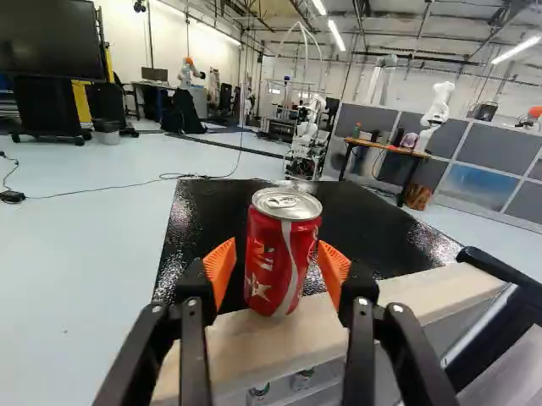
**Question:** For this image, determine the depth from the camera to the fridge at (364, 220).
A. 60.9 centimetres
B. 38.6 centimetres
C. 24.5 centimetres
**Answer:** B. 38.6 centimetres

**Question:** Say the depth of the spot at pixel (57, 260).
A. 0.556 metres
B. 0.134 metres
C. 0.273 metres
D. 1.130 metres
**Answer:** D. 1.130 metres

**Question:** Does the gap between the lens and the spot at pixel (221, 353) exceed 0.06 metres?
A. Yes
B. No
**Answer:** A. Yes

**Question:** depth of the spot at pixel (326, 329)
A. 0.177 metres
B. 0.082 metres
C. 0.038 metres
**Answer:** A. 0.177 metres

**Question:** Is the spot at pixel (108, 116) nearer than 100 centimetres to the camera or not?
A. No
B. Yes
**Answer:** A. No

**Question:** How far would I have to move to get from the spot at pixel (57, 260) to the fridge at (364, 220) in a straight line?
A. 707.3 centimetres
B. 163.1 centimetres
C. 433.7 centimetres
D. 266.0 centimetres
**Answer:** B. 163.1 centimetres

